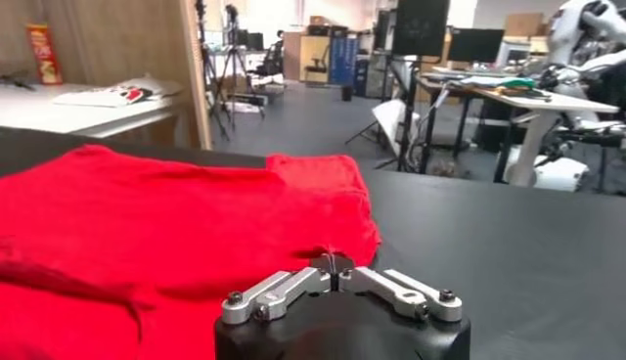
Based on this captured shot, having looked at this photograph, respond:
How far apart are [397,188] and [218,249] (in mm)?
264

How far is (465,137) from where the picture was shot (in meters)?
3.56

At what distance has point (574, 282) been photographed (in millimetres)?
288

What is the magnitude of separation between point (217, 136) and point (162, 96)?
2413mm

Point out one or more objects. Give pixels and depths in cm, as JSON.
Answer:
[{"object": "T-shirt", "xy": [147, 215], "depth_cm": 36.0}, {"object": "canister", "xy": [42, 54], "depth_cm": 119.0}]

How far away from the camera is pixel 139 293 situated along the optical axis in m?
0.25

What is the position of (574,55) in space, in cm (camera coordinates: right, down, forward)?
(174.2, -87.0, 213.5)

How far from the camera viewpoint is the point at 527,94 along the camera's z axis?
1.35 m

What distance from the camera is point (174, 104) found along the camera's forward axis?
109.8 cm

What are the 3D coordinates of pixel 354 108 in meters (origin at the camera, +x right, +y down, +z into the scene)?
(0.622, -1.206, 5.045)

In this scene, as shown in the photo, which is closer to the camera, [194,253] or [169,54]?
[194,253]

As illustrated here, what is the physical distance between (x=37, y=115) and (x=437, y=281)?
98.6 cm

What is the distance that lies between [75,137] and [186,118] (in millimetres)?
597

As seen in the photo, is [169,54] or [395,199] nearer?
[395,199]

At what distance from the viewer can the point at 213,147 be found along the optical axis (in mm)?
3084

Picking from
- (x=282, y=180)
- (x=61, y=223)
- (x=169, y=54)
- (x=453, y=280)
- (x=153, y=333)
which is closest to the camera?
(x=153, y=333)

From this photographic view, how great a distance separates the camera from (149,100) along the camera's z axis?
3.317 feet

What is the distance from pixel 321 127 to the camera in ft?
12.88
